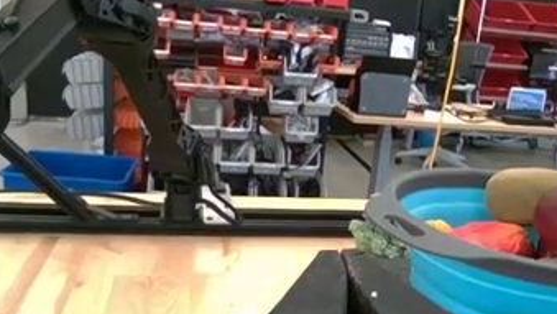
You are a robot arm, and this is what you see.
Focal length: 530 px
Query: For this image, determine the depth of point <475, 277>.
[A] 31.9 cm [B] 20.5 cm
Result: A
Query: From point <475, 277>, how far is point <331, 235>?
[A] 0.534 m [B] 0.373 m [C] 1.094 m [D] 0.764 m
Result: A
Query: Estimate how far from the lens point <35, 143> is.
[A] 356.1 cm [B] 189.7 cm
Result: A
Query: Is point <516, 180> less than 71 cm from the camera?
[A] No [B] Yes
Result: B
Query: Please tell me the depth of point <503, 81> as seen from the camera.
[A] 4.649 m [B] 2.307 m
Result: A
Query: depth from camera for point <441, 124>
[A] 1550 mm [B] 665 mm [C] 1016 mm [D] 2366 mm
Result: D
